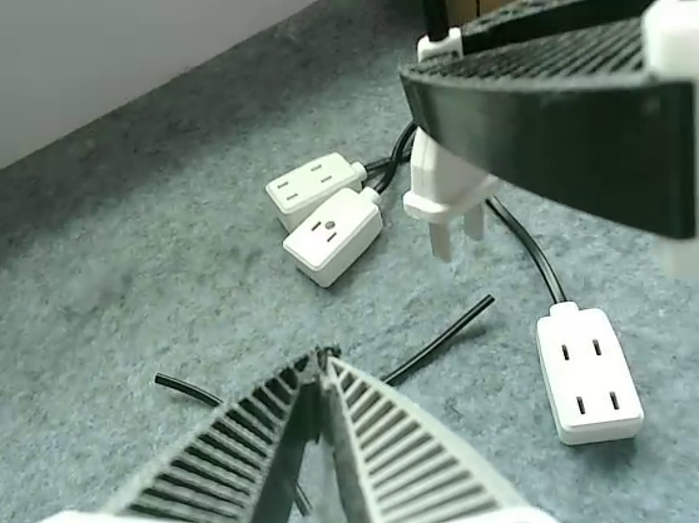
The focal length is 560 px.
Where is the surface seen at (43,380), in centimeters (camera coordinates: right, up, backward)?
(-16.9, -6.6, -30.8)

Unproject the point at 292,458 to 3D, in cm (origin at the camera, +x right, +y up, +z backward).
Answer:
(-1.1, -3.8, -10.9)

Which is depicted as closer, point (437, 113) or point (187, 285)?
point (437, 113)

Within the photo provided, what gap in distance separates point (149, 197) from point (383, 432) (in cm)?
31.7

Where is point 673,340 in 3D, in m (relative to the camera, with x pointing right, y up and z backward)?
(0.134, -0.033, -0.236)

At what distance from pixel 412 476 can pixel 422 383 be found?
0.168 m

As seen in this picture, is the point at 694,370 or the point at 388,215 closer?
the point at 694,370

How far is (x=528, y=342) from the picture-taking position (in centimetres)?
25.1

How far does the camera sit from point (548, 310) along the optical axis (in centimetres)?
25.7

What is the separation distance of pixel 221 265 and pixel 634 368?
215mm

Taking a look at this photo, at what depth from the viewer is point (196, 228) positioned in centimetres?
34.6

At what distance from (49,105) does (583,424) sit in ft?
1.375

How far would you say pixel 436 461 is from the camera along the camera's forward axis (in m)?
0.089

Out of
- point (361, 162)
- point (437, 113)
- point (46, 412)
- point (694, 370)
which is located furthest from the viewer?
point (361, 162)

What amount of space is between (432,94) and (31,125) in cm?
42.3

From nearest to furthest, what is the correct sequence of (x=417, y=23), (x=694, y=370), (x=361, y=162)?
(x=694, y=370) → (x=361, y=162) → (x=417, y=23)

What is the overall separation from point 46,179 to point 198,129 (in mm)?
121

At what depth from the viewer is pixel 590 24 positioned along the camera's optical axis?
0.110 metres

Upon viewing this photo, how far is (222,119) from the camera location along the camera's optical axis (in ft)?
1.319

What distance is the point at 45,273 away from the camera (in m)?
0.358

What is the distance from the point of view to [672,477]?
0.208 metres

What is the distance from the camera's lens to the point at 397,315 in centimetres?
27.4

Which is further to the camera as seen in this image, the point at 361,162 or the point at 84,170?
the point at 84,170
